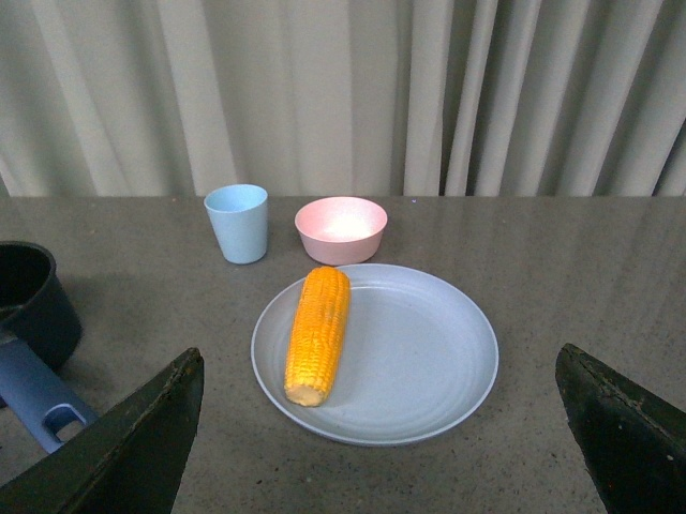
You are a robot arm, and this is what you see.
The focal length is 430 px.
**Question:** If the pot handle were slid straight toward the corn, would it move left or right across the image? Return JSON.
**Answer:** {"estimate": "right"}

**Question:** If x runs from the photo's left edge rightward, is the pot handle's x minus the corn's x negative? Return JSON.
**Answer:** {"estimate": "yes"}

